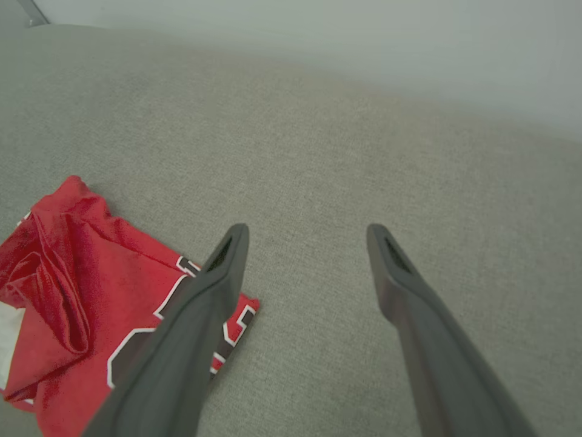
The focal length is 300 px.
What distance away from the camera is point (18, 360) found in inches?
8.23

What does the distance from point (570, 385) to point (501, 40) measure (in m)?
0.424

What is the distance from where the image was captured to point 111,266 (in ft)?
0.813

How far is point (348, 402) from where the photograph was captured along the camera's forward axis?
0.683 ft

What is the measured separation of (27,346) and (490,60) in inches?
24.27

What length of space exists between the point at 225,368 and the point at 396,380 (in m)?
0.125

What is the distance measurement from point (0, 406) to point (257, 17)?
2.003ft

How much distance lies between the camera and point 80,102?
0.384 metres

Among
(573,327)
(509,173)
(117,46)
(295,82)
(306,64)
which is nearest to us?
(573,327)

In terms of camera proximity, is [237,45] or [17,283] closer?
[17,283]

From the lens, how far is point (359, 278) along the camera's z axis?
24.4 cm

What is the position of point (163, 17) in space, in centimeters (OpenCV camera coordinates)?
(-26.6, -42.0, 61.5)

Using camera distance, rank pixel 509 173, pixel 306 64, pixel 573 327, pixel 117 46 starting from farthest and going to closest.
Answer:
pixel 306 64 → pixel 117 46 → pixel 509 173 → pixel 573 327

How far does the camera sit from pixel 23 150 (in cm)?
34.8

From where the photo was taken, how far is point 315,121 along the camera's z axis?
340 mm

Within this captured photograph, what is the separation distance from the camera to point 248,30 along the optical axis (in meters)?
0.551

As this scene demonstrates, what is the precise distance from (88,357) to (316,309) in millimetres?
170

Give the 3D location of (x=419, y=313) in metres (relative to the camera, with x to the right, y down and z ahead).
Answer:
(0.032, 0.024, 0.074)

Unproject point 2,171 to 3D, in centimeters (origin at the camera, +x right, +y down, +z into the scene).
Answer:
(-32.9, -5.3, 33.6)

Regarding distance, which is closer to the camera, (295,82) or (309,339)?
(309,339)

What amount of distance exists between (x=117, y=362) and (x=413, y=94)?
0.551m

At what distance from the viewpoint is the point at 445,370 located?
0.061 m

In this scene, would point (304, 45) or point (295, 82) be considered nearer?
point (295, 82)
